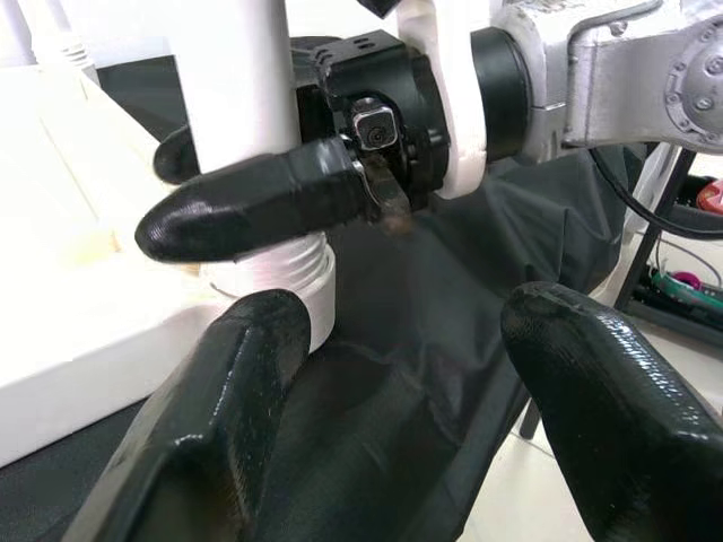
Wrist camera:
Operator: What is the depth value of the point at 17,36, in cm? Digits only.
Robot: 44.2
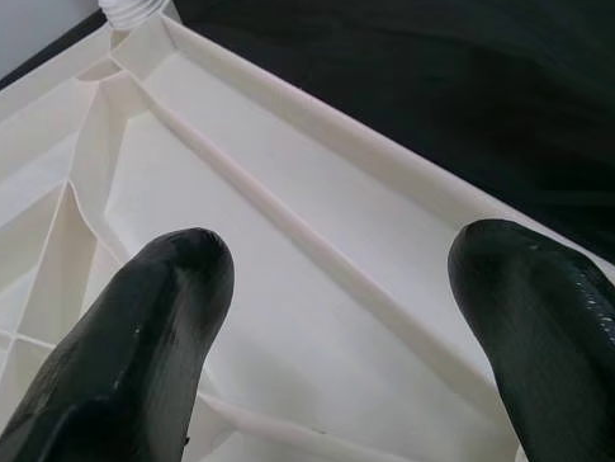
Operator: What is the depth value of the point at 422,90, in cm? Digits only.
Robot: 28.4
